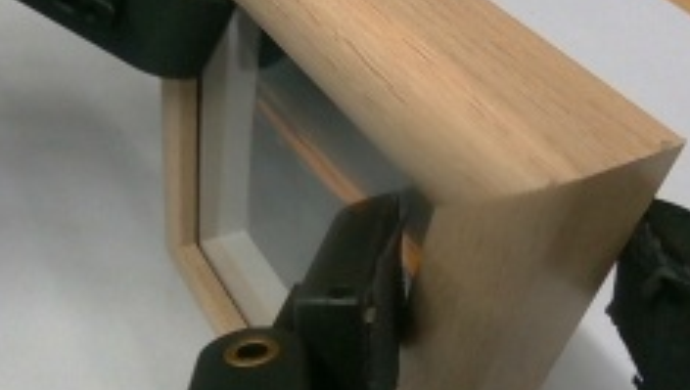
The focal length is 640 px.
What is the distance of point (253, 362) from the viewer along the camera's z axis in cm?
6.7

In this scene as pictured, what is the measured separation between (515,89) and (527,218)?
0.76 inches

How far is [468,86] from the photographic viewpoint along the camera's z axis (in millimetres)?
77

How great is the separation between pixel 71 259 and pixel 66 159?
4.7 centimetres

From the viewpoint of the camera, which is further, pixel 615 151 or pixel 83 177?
pixel 83 177

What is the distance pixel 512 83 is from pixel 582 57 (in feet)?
0.812

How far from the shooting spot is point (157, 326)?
20.4 centimetres

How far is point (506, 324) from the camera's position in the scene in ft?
0.250

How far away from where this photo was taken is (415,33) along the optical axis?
8.6 centimetres

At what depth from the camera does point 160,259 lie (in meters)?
0.220

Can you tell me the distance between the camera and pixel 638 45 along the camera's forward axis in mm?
309

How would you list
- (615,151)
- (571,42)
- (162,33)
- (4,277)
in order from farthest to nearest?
(571,42) → (4,277) → (162,33) → (615,151)

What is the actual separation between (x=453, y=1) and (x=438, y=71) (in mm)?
23

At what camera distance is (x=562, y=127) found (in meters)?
0.072

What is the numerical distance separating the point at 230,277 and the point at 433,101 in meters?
0.121

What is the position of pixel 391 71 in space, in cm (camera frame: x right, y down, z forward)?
(0.6, -1.5, 8.0)

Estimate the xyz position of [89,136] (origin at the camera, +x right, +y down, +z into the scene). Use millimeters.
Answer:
(-94, -22, 259)

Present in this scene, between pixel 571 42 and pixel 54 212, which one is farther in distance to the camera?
pixel 571 42

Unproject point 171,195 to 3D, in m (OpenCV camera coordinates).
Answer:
(-0.046, 0.000, 0.184)

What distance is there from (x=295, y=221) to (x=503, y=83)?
0.276 feet

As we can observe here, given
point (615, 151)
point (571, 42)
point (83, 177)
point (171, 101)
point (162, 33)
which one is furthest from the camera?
point (571, 42)

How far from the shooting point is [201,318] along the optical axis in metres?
0.205

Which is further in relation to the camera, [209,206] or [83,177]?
[83,177]
